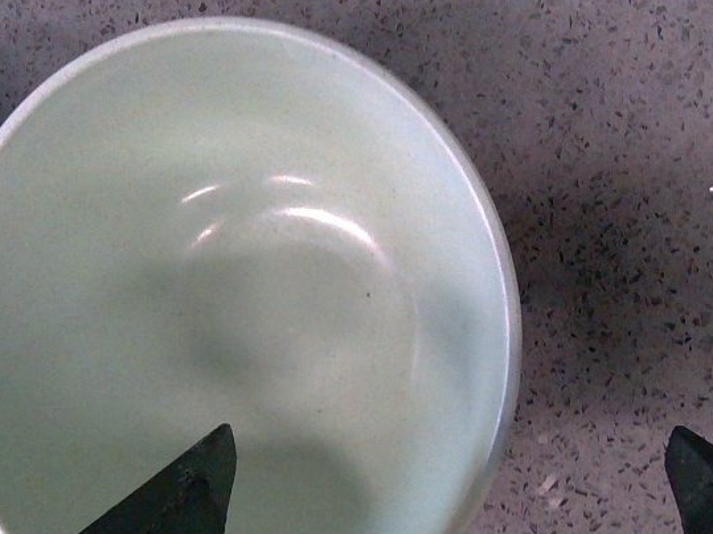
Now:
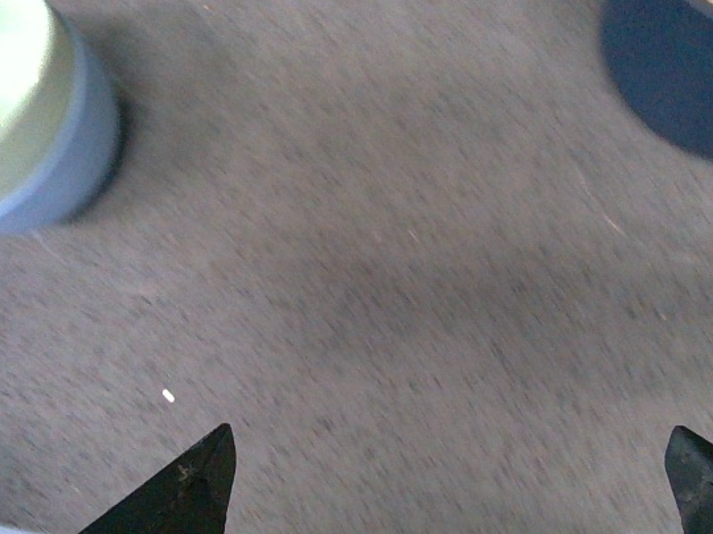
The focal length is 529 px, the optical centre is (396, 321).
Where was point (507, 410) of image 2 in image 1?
out of view
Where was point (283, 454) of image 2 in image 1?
out of view
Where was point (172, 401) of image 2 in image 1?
out of view
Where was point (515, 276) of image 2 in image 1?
out of view
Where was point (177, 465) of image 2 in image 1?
on the gripper
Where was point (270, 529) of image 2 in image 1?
out of view
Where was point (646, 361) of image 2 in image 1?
out of view
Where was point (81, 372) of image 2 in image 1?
out of view
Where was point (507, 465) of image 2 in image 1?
out of view
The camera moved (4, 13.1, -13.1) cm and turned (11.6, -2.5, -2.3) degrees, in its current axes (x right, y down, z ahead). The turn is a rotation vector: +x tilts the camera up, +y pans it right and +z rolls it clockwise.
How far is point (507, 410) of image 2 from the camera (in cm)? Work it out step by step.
In image 1: out of view, so can't triangulate
Estimated depth ≈ 24.1 cm
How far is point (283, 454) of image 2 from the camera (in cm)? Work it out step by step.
In image 1: out of view, so can't triangulate
Estimated depth ≈ 26.1 cm
